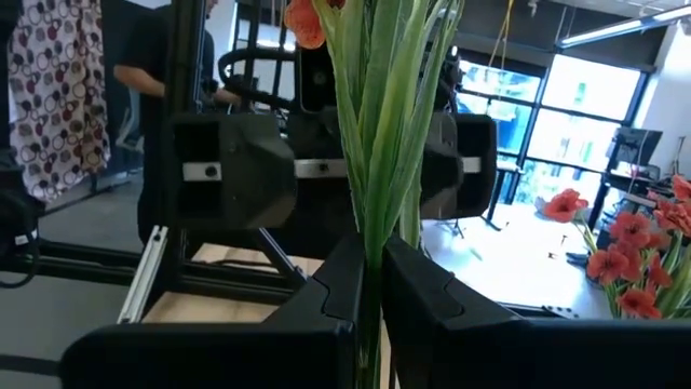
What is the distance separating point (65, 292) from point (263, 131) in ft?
1.686

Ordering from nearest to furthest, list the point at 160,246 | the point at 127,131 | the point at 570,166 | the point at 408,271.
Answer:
1. the point at 408,271
2. the point at 160,246
3. the point at 127,131
4. the point at 570,166

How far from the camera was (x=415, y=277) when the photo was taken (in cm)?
7.5

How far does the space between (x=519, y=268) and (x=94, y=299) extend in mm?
3465

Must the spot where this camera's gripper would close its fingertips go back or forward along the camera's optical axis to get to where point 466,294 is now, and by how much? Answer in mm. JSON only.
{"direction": "back", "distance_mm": 42}

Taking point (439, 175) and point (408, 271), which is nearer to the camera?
point (408, 271)

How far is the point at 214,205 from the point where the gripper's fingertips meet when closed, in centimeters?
11.4

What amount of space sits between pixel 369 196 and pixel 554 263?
4.101 meters

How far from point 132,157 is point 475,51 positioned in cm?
425.3

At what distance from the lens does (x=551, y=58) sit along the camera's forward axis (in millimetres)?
4387

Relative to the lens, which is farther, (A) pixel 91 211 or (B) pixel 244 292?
(A) pixel 91 211

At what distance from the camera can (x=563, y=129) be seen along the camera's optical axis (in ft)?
14.862

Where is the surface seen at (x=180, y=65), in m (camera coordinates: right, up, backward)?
(-0.217, 0.167, -0.463)

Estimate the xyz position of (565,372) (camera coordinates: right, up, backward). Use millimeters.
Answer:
(23, -18, -35)

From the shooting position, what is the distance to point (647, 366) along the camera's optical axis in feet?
0.116

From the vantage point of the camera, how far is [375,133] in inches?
4.21

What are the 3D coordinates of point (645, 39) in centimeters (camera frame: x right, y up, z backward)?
(364.0, 183.1, -419.9)

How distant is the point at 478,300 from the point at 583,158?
214.46 inches

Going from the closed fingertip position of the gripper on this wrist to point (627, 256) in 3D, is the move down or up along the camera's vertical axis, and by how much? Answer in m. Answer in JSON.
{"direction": "down", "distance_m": 0.041}

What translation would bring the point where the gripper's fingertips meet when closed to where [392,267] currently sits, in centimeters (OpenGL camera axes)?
(0.1, 0.0, 2.5)

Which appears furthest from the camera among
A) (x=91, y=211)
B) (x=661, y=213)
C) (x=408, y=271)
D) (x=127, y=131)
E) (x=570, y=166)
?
(x=570, y=166)

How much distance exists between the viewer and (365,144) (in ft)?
0.352

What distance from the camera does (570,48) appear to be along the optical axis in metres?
4.335

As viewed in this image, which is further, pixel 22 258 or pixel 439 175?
pixel 22 258

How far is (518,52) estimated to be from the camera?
14.592 ft

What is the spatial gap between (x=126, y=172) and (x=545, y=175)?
5062mm

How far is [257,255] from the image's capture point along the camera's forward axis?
0.698m
